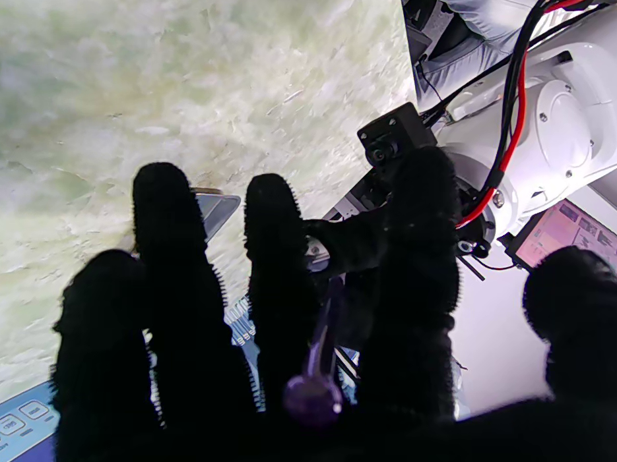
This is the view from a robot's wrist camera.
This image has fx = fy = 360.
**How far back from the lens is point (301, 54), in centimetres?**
35.9 centimetres.

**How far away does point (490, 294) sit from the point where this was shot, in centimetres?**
326.3 centimetres.

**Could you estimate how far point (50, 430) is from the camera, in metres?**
0.522 metres.

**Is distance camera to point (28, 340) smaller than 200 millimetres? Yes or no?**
No.

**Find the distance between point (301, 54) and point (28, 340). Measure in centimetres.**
44.5 centimetres.

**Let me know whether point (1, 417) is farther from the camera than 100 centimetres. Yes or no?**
No.

